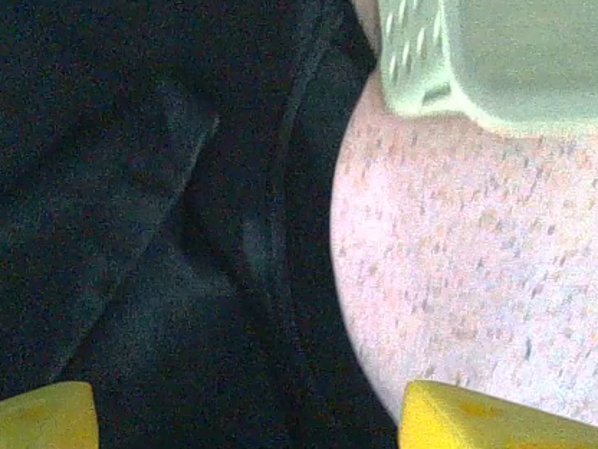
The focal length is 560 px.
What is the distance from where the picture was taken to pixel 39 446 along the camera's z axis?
0.069 m

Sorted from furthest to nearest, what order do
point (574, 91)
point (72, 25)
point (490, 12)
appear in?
1. point (490, 12)
2. point (72, 25)
3. point (574, 91)

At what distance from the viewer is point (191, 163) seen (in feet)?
0.708

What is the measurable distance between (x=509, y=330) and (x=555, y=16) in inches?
5.04

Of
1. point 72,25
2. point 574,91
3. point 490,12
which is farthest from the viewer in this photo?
point 490,12

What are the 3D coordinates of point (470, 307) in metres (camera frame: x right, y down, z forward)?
(0.069, 0.033, 0.238)

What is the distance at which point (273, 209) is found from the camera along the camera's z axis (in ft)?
0.729

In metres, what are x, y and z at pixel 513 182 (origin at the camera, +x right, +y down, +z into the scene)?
(0.087, -0.017, 0.238)

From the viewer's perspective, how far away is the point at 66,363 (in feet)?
0.693

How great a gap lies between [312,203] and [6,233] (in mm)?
119

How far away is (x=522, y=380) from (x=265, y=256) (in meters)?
0.119

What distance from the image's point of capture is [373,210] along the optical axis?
230mm

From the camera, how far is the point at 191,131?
0.215m

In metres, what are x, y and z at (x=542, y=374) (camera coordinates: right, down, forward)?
(0.099, 0.062, 0.245)

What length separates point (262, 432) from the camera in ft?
0.738

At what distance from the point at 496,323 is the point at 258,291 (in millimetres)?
99

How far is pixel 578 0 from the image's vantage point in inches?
9.19

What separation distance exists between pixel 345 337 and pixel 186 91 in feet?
0.382

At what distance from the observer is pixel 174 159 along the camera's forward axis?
21.4cm

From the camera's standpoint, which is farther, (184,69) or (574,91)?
(184,69)

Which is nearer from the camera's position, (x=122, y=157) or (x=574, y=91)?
(x=574, y=91)

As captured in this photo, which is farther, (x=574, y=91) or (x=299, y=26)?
(x=299, y=26)

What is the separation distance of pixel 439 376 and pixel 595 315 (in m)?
0.070
